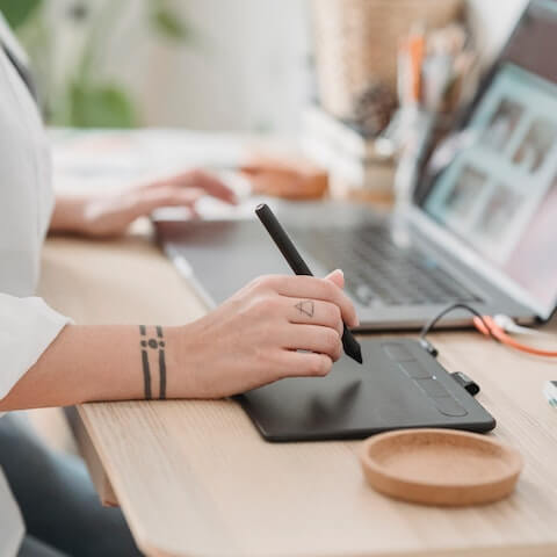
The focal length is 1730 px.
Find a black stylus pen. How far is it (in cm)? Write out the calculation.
Position in the image: (301, 268)
Endpoints: (259, 205), (362, 362)
Apparent size = sqrt((362 - 259)^2 + (362 - 205)^2) = 188 px
True size: about 14.3 cm
Distance from the camera = focal length * true size / apparent size = 1730 * 14.3 / 188 = 131.6 cm
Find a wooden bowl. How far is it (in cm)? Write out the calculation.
Position in the image: (440, 467)
Endpoints: (361, 461), (519, 472)
Apparent size = sqrt((519 - 361)^2 + (472 - 461)^2) = 158 px
True size: about 10.8 cm
Distance from the camera = focal length * true size / apparent size = 1730 * 10.8 / 158 = 118.3 cm
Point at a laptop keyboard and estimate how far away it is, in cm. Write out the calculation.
Position in the image: (382, 267)
Endpoints: (296, 232), (477, 299)
Apparent size = sqrt((477 - 296)^2 + (299 - 232)^2) = 193 px
True size: about 18.1 cm
Distance from the camera = focal length * true size / apparent size = 1730 * 18.1 / 193 = 162.2 cm
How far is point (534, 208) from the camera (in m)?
1.594
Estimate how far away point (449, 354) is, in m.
1.413
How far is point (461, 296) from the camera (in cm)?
154.3
